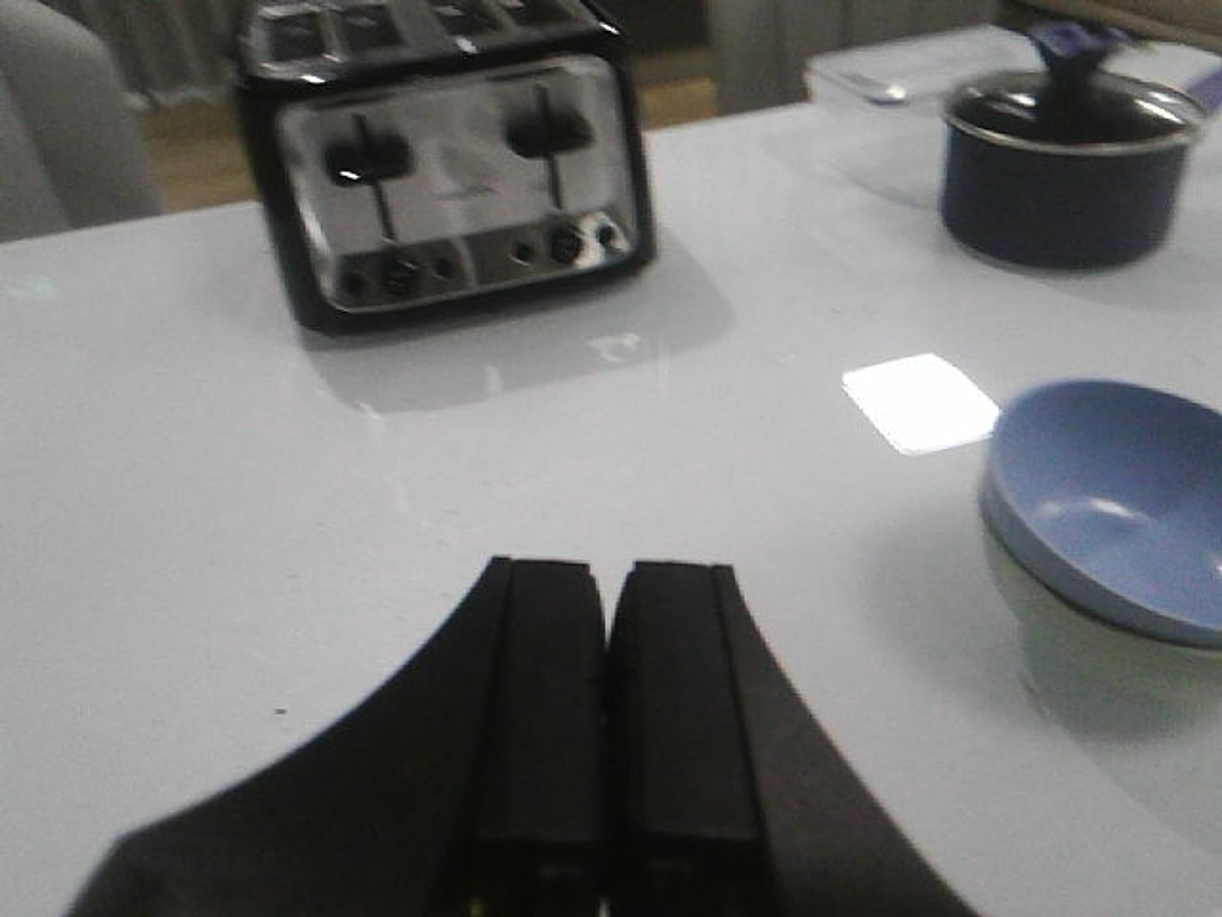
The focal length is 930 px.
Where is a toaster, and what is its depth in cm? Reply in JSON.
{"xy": [442, 163], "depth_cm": 60.0}
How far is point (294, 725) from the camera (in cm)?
39.6
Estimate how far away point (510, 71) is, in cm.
58.1
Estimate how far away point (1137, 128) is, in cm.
62.6
